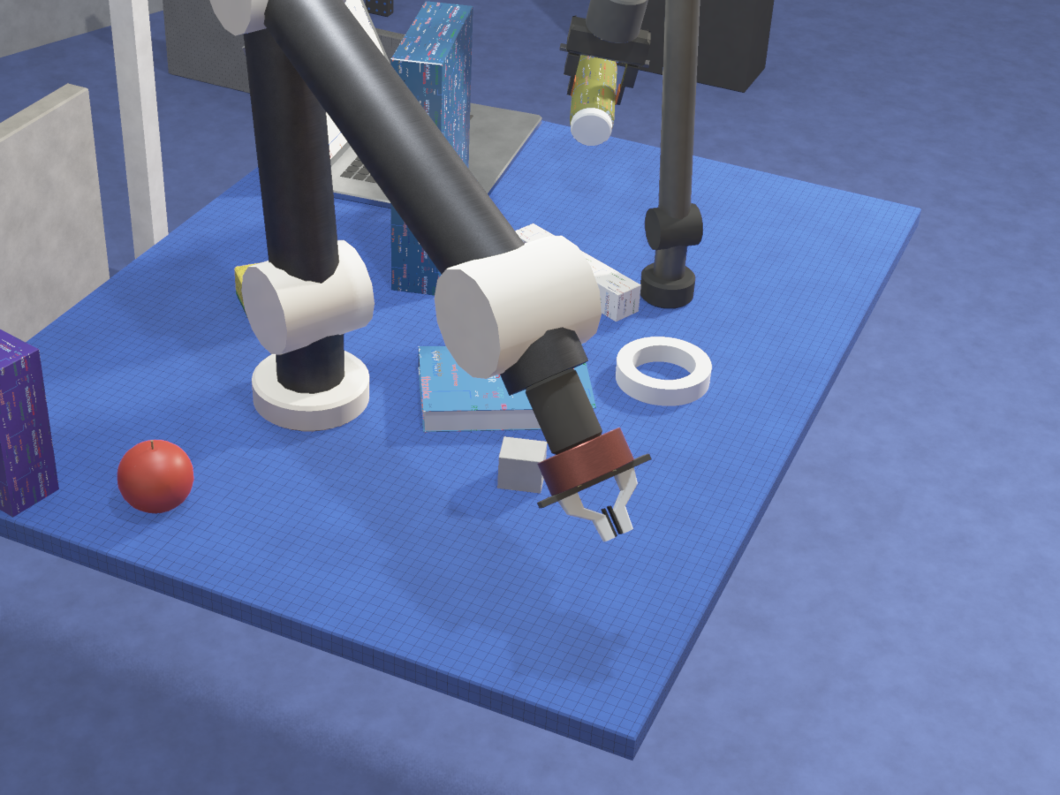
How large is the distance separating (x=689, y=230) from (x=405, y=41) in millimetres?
419

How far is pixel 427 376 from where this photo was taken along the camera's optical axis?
6.357ft

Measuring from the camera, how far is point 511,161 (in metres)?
2.44

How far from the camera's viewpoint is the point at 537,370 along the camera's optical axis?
4.765 ft

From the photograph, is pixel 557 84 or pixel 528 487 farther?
pixel 557 84

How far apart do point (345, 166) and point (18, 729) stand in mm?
1094

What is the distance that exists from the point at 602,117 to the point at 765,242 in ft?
0.93

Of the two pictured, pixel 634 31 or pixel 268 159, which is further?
pixel 634 31

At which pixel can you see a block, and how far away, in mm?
(521, 465), 1795 mm

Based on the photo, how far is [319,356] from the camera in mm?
1864

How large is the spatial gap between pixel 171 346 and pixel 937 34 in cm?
393.8

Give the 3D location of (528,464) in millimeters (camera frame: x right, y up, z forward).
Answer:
(-1, -71, 1793)

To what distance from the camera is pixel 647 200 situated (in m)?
2.38

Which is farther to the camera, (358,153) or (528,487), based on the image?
(528,487)

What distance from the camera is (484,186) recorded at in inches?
93.30

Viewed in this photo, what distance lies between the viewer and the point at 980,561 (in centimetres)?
319.8

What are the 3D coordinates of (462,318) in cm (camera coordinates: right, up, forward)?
(-5.9, 6.9, 146.7)

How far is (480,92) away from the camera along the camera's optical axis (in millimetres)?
4852
